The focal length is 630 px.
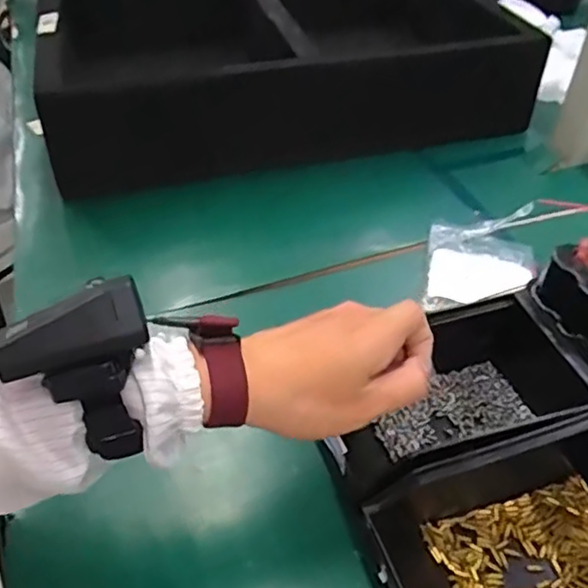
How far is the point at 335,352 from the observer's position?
333 mm

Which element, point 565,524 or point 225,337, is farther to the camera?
point 565,524

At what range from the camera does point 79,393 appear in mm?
290

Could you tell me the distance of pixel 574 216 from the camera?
2.028 ft

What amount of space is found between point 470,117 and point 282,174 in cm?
23.3

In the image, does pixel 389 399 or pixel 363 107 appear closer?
pixel 389 399

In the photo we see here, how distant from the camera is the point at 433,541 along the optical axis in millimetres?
385

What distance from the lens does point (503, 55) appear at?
2.271 feet

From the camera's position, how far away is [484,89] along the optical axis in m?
0.72

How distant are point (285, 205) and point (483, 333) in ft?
1.13

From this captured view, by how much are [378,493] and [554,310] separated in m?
0.19

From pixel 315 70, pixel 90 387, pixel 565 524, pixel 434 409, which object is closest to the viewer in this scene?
pixel 90 387

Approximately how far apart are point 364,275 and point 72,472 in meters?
0.34

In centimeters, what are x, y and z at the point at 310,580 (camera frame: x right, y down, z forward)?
(1.0, 17.2, 37.8)

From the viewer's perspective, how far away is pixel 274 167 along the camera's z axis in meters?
0.74

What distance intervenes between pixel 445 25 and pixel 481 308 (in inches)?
24.10

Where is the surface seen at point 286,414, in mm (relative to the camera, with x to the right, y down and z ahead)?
(-4, 63, 326)

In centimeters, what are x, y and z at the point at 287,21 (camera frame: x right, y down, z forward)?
(-0.7, -30.5, 69.4)

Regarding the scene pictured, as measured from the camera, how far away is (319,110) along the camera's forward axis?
2.277 feet

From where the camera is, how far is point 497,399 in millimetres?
470

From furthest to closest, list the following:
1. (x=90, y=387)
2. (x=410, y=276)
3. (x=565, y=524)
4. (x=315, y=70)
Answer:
1. (x=315, y=70)
2. (x=410, y=276)
3. (x=565, y=524)
4. (x=90, y=387)

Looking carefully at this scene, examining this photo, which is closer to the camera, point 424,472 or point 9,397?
point 9,397

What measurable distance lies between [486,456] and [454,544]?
0.07 m
